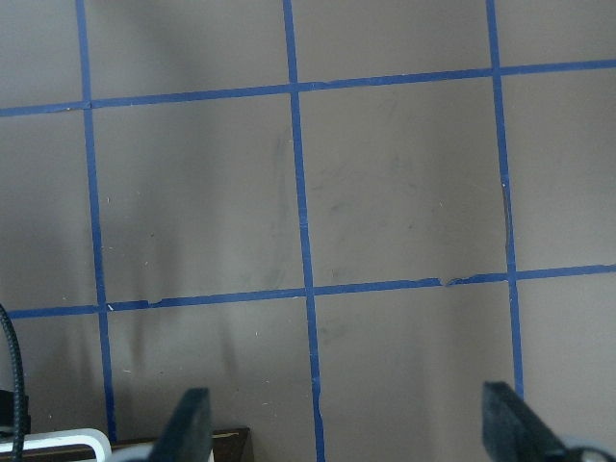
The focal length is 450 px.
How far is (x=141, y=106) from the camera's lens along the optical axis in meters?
0.520

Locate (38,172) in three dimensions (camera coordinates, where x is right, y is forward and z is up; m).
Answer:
(-0.315, 0.520, 0.070)

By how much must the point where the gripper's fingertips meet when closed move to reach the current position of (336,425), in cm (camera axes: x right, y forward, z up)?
(2.0, 36.5, -17.0)

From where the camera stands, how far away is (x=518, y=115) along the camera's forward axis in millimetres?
521

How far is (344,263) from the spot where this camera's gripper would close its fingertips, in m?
0.364

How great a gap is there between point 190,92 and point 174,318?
26.3 cm

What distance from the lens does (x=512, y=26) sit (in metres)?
0.519

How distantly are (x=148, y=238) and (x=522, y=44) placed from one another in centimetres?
49.1

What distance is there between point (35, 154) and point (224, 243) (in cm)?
24.4

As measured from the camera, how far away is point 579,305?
0.525m

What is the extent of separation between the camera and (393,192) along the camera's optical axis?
0.522 meters

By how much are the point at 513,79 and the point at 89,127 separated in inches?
19.60

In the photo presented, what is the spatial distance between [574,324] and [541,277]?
69 mm

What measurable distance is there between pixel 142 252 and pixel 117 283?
1.83 inches

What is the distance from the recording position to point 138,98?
20.45 inches

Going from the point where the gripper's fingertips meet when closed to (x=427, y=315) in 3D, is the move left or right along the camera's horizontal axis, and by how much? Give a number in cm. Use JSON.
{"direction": "right", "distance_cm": 12.7}

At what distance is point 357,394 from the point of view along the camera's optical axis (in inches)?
20.68

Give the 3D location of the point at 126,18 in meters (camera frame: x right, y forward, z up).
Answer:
(-0.213, 0.518, 0.249)

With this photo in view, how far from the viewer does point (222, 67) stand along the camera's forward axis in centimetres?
51.9

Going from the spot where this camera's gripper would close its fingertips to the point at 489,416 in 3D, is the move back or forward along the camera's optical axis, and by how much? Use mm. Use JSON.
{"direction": "back", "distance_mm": 21}

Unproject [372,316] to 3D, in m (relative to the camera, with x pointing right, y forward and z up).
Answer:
(0.073, 0.524, -0.098)

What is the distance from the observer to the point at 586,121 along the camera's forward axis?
0.522 meters
